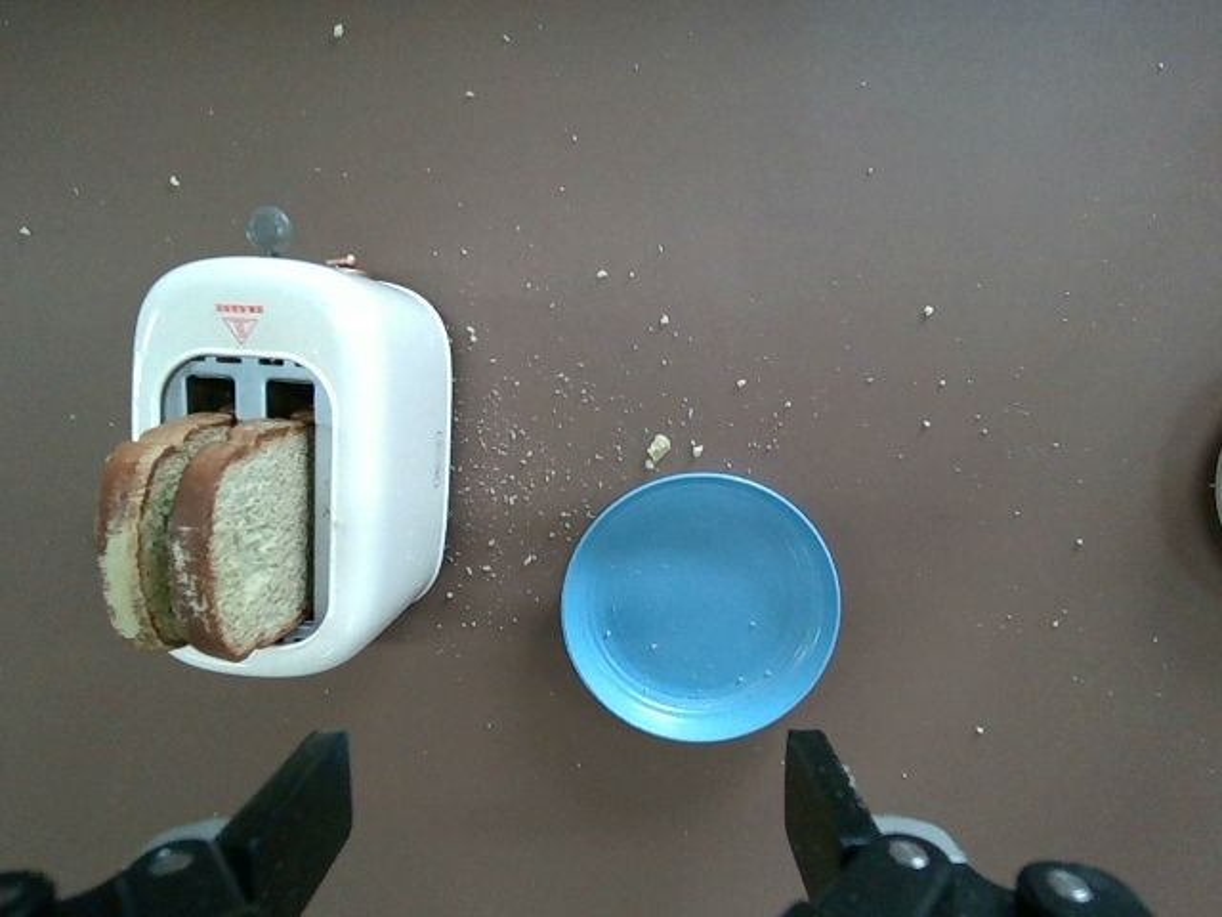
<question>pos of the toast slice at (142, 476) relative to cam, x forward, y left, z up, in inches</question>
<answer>(12.3, 8.0, -0.2)</answer>
